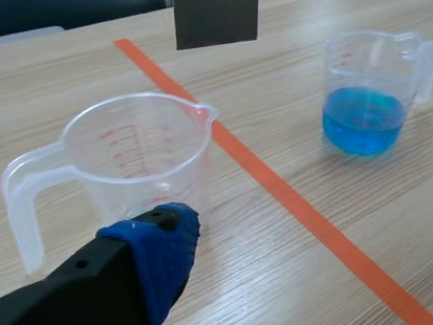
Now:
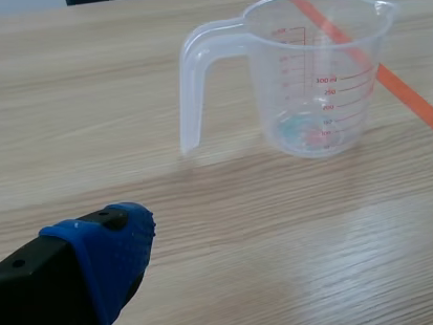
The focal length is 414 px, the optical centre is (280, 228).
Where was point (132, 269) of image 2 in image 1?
on the gripper
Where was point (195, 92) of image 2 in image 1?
[26, 222]
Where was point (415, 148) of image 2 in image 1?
[259, 221]
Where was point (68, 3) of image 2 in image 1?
out of view
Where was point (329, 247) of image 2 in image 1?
out of view
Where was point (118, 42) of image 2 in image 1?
out of view
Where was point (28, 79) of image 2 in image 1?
out of view
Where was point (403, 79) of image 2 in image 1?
[241, 140]
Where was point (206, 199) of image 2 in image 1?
hidden
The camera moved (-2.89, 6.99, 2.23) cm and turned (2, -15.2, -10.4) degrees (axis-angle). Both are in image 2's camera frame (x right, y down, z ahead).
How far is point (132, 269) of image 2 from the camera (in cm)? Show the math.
Match in image 1: it moves with the camera, so can't triangulate
Depth ≈ 10.2 cm
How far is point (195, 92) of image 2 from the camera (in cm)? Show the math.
Match in image 1: (26, 222)
Lens distortion: small
Without the rotation = (26, 222) rotated by (-2, 15.2, 10.4) degrees = (162, 205)
Disparity in y = 205 − 92 = 113 px
Pixels from centre = 205 − 228 = -23 px
Depth = (focal length × move down − pixels from centre × move ahead) ÷ disparity = (414 × 6.99 − (-23) × 2.23) ÷ 113 = (2893.86 − (-51.29)) ÷ 113 = 2945.15 ÷ 113 = 26.1 cm
